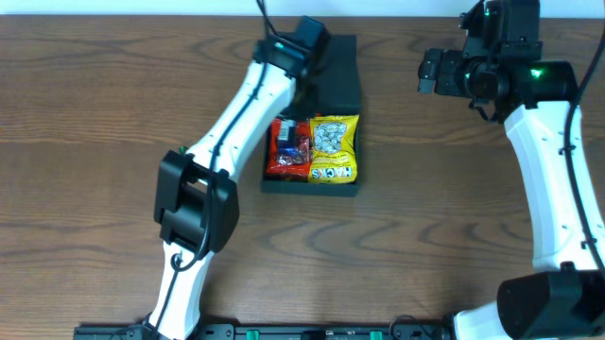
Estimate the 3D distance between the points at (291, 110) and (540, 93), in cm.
40.7
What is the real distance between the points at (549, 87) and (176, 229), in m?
0.464
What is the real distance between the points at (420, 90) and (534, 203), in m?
0.274
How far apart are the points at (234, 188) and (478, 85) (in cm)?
34.9
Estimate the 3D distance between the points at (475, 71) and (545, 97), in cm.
14.0
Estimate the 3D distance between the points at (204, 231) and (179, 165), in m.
0.091
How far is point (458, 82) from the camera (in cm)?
63.3
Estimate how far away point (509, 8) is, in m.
0.510
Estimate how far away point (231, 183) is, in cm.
49.4
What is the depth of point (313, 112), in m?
0.777
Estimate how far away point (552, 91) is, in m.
0.465
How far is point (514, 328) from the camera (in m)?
0.465
